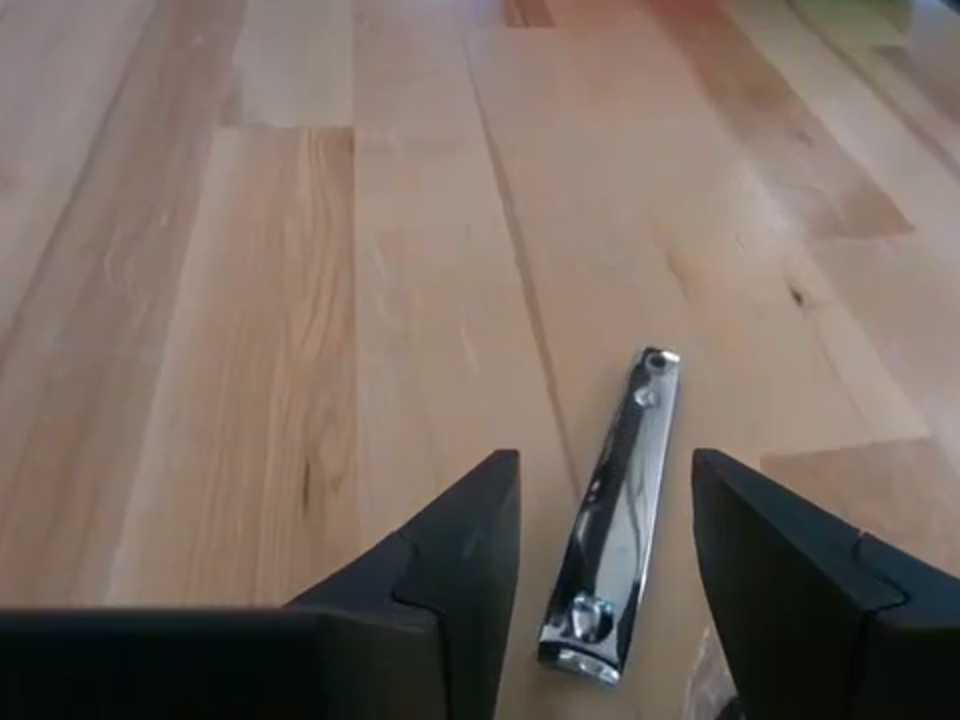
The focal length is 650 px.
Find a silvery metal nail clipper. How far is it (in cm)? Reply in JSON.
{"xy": [585, 637], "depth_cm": 10.5}
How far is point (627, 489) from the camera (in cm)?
12.8
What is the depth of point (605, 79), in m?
0.260
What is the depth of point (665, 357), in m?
0.155
